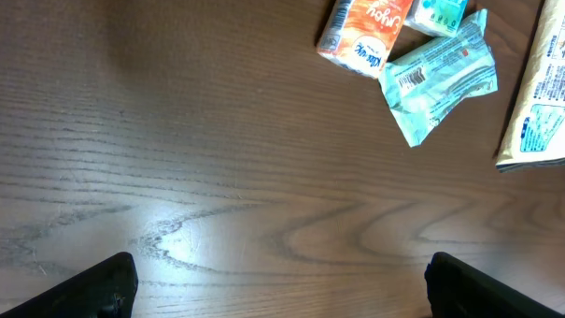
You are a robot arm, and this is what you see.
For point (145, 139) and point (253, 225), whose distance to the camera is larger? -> Point (253, 225)
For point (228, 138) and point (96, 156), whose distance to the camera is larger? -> Point (228, 138)
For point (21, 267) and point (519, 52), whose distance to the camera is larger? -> Point (519, 52)
